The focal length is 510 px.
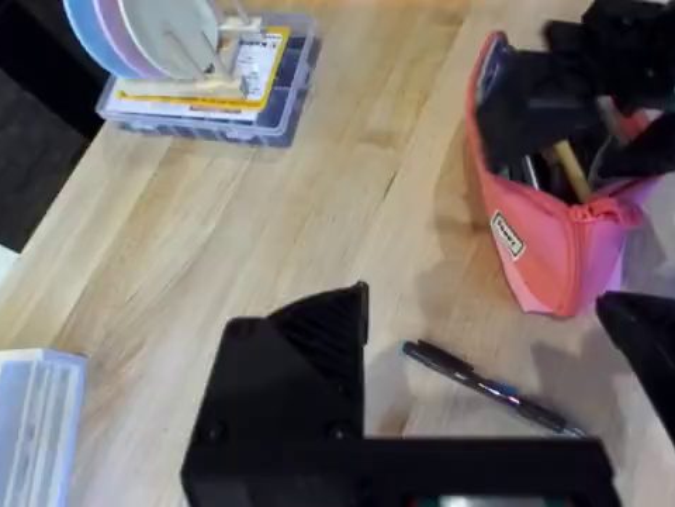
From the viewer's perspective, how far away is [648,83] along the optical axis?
0.788 ft

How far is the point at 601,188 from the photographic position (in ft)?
1.146

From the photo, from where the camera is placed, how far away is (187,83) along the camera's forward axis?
0.479 m

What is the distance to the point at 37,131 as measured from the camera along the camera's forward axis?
1.754m

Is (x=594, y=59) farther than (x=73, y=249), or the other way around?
(x=73, y=249)

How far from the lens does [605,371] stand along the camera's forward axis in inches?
14.31

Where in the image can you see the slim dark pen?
(494, 387)

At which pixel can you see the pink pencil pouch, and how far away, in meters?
(540, 247), 0.346 meters

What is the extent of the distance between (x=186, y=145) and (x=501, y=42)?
12.20 inches

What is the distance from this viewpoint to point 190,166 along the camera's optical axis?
1.672 ft

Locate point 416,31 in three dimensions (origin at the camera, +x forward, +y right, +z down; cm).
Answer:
(50.9, 8.0, -22.1)

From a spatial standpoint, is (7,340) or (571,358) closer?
(571,358)

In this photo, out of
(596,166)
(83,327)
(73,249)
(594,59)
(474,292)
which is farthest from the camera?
(73,249)

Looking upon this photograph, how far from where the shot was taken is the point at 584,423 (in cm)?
35.5

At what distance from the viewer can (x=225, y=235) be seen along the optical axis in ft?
1.555

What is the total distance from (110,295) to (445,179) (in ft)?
1.046

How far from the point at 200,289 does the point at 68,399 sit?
0.138m

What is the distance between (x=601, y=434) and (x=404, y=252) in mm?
199

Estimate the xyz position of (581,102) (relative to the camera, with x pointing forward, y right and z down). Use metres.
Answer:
(0.247, 0.121, -0.075)

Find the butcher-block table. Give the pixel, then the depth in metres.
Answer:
(204, 241), 0.476 metres
